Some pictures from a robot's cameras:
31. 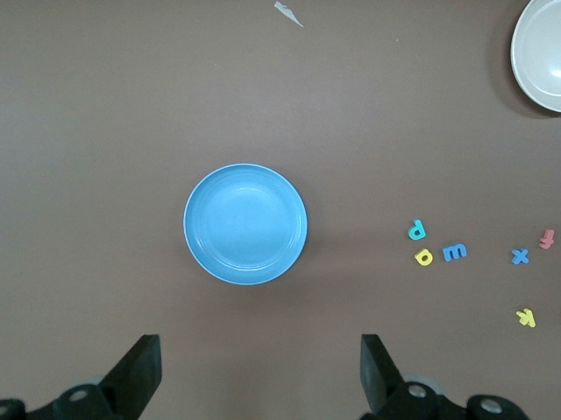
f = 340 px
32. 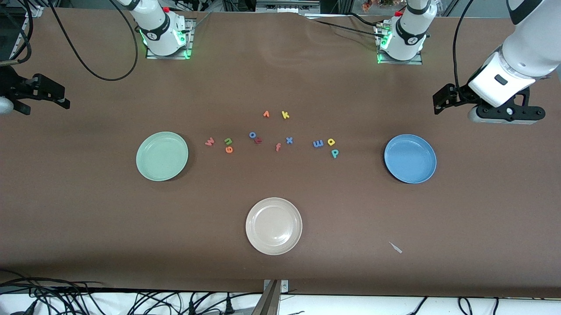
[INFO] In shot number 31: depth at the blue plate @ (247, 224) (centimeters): 56.1
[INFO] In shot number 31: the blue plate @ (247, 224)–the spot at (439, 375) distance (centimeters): 43.7
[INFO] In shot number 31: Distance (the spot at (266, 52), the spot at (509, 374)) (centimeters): 69.4
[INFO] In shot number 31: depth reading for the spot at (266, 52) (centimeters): 52.8
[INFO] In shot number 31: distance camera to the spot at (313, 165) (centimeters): 55.2
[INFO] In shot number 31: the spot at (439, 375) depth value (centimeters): 60.1
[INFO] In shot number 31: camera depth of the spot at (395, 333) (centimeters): 59.1
